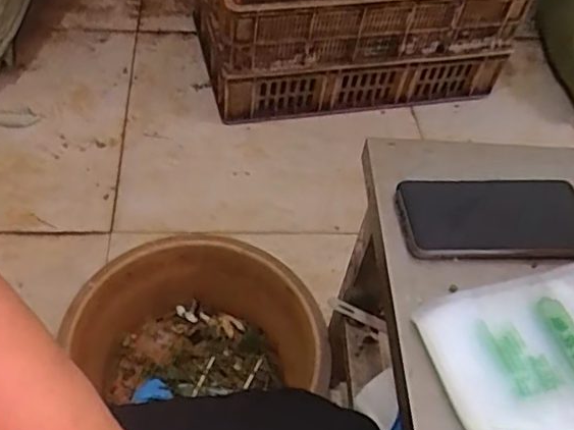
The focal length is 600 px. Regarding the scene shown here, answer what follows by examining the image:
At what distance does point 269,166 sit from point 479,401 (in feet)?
2.713

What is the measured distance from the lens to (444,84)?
4.413ft

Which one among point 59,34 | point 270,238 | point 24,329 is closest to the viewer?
point 24,329

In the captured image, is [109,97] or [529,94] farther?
[529,94]

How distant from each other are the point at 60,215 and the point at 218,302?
1.160 feet

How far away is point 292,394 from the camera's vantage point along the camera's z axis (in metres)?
0.472

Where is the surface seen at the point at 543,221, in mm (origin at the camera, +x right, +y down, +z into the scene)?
(210, 5, 516)

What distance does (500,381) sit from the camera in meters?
0.413

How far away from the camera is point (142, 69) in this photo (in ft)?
4.406

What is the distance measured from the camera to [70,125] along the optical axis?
1212 mm

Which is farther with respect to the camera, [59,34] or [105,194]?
[59,34]

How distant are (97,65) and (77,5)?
26.7 centimetres

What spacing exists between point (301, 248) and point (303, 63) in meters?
0.373

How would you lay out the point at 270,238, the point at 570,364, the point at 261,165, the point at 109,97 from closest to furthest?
the point at 570,364, the point at 270,238, the point at 261,165, the point at 109,97

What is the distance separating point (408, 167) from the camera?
1.757 ft

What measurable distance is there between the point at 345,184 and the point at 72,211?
1.725 ft

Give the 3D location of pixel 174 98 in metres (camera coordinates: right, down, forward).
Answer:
(-0.249, -0.258, 1.301)

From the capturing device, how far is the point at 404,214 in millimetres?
506

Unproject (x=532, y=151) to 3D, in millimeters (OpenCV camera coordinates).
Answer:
(223, -59, 574)

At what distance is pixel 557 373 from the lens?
16.76 inches

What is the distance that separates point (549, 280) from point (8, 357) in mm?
383

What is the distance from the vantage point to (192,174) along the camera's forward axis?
1.133m
